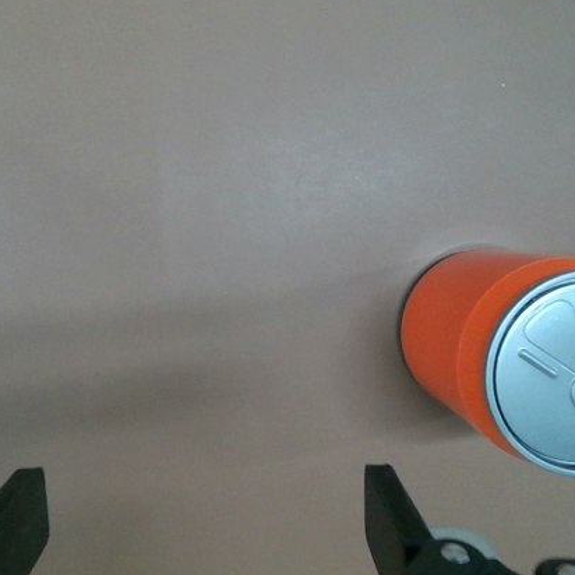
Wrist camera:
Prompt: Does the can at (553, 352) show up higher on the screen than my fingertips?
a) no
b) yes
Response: b

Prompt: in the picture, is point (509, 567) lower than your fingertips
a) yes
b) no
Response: a

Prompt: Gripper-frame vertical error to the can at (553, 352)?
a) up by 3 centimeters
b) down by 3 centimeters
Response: b

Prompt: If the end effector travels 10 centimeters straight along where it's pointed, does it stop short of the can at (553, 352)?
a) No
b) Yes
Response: b

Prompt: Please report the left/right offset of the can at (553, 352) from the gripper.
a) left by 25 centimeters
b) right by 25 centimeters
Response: b

